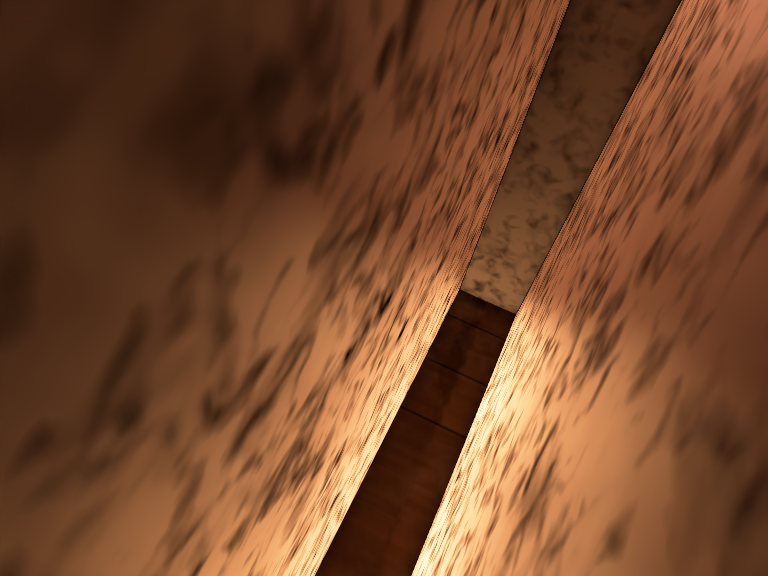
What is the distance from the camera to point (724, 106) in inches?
11.58

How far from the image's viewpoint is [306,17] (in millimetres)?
142

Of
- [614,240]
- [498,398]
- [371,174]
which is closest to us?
[371,174]

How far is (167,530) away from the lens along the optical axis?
203 millimetres

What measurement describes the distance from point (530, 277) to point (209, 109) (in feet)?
3.628

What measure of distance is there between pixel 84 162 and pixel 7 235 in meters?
0.016

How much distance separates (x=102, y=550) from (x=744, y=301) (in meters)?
0.188

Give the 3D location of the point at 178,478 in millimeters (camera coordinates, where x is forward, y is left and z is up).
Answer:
(192, 65, -60)

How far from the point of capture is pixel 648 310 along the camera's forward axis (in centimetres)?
26.5

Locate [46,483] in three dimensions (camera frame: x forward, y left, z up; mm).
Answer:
(122, 68, -40)

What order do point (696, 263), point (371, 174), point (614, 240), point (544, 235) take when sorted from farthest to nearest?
point (544, 235)
point (614, 240)
point (371, 174)
point (696, 263)

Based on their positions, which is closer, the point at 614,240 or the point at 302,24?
the point at 302,24

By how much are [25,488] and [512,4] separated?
0.395 meters

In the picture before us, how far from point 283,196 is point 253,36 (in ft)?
0.185

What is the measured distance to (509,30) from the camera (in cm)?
43.6

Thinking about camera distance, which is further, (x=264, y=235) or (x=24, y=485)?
(x=264, y=235)

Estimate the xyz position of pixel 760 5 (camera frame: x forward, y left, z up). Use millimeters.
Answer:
(315, -196, 147)

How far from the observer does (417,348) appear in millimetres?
896

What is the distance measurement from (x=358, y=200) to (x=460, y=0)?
10.3 centimetres

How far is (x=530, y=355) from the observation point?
651 millimetres

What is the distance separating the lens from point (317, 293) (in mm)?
253

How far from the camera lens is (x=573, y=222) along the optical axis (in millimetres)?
875

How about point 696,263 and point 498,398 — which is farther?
point 498,398
